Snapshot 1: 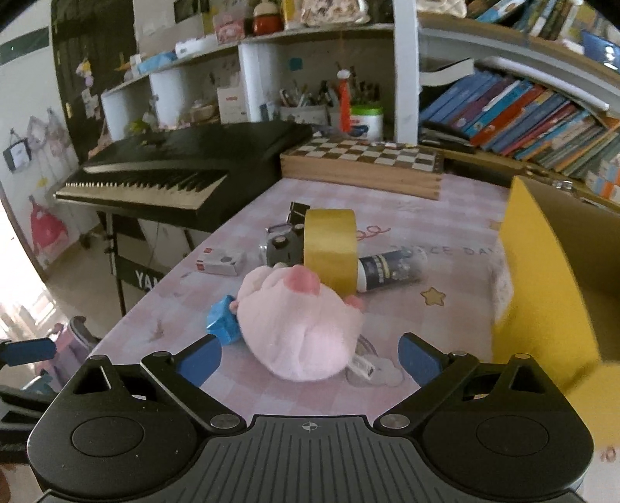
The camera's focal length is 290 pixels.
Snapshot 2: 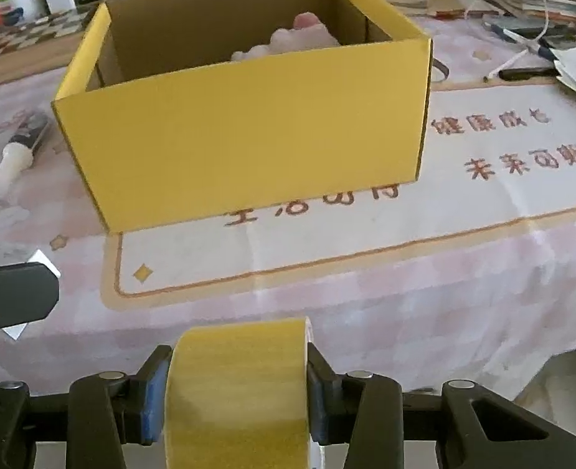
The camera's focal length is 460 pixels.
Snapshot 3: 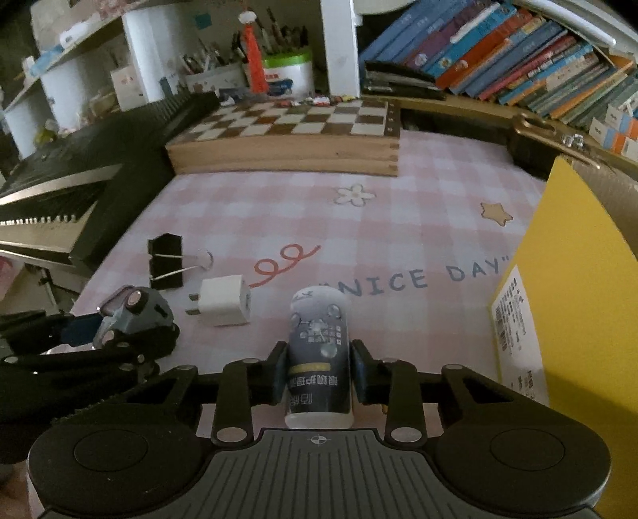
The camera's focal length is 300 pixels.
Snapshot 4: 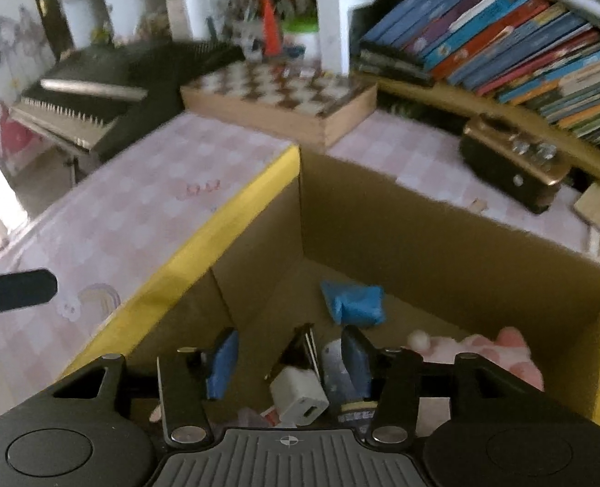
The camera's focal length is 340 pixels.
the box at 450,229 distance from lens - 190 mm
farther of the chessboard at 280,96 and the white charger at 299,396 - The chessboard
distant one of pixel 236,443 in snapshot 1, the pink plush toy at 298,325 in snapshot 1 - The pink plush toy at 298,325 in snapshot 1
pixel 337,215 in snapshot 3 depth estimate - 259 mm
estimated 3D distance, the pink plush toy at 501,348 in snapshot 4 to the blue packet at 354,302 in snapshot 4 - 110 mm
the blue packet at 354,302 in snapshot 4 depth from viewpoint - 244 mm
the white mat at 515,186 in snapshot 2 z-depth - 342 mm
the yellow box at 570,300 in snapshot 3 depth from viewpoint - 90 mm
